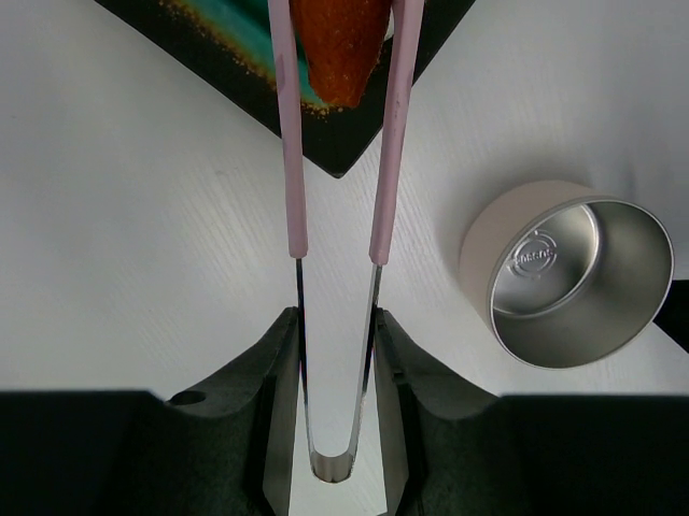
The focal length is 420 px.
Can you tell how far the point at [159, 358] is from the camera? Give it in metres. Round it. 0.32 metres.
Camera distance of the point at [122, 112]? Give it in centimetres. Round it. 25 centimetres.
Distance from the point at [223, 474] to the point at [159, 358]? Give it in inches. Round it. 12 inches.
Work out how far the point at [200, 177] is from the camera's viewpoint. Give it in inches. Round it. 11 inches.
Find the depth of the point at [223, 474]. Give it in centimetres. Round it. 5 centimetres.
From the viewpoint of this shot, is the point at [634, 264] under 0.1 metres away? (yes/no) No.
